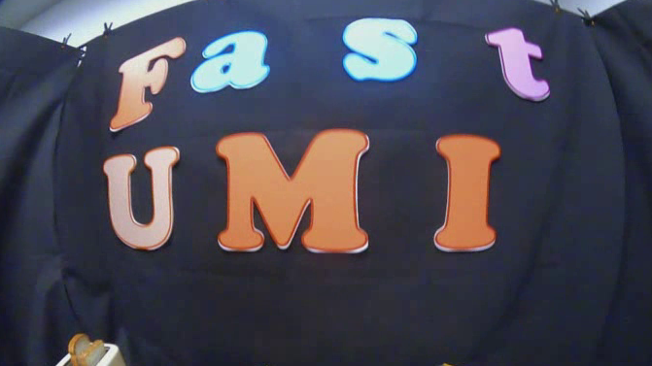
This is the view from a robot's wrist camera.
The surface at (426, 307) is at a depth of 67 centimeters.
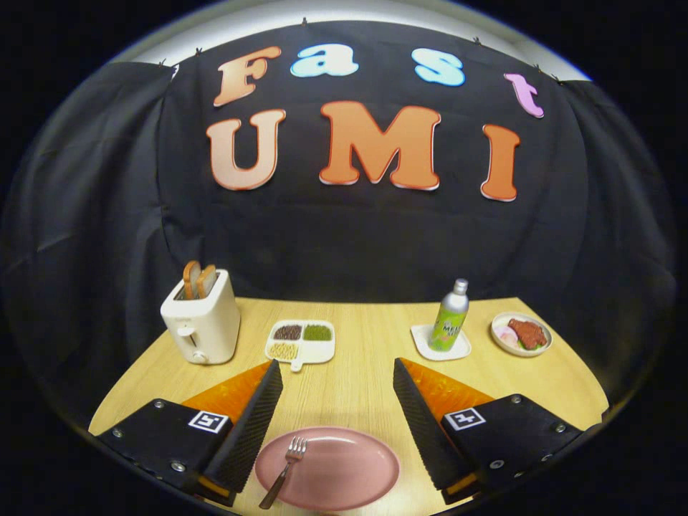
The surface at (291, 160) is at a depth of 64 centimeters.
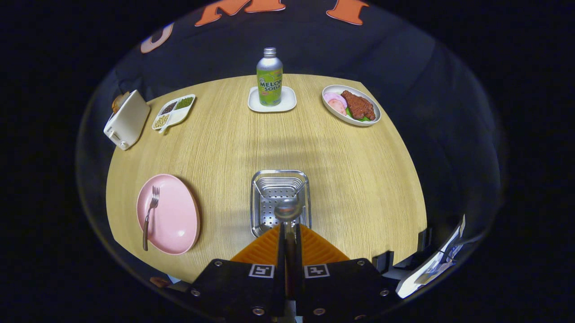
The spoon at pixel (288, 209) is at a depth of 17 centimeters.
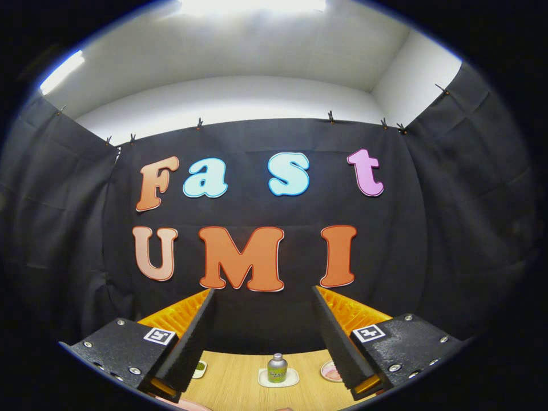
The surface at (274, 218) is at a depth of 76 centimeters.
